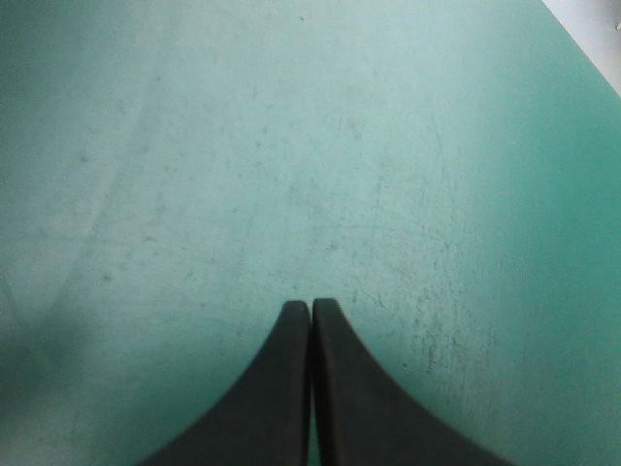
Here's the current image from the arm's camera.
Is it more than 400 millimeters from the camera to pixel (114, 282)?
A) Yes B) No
B) No
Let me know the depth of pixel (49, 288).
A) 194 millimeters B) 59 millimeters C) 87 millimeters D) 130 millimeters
A) 194 millimeters
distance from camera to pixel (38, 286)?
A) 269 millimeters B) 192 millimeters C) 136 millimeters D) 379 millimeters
B) 192 millimeters
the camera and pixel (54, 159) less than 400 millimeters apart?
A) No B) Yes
B) Yes
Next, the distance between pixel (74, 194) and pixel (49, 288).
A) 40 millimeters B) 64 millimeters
A) 40 millimeters
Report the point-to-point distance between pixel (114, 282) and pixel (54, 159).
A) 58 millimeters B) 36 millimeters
A) 58 millimeters
